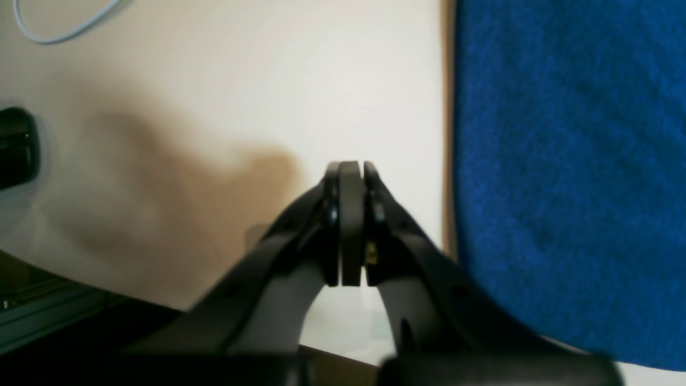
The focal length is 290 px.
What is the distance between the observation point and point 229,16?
0.191 m

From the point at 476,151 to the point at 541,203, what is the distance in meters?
0.042

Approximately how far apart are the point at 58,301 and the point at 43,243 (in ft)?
0.988

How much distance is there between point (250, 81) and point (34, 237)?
0.759ft

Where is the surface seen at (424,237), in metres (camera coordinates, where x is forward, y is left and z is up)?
(0.080, -0.021, -0.011)

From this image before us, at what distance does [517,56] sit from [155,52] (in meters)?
0.233

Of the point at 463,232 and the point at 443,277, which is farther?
the point at 463,232

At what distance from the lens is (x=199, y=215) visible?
0.668ft

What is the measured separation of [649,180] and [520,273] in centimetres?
7.5

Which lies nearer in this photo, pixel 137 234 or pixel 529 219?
pixel 529 219

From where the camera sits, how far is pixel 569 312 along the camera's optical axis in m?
0.146

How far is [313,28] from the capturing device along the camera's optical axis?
0.176 m

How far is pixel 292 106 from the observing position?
18.2 centimetres

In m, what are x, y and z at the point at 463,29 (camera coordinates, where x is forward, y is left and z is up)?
(0.150, -0.060, 0.086)

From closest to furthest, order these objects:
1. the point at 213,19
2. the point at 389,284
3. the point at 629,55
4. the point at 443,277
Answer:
the point at 443,277 → the point at 389,284 → the point at 629,55 → the point at 213,19

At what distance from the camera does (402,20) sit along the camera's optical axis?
0.529 ft

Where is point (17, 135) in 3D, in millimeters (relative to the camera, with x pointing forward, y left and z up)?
(210, 245, 45)

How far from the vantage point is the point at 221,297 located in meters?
0.062

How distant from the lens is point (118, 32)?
0.212m

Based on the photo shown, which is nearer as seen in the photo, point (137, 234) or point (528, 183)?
point (528, 183)

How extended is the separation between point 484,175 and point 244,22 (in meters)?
0.176

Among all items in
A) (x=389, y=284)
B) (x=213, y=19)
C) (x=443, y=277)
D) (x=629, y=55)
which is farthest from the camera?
(x=213, y=19)

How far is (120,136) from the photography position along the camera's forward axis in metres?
0.214
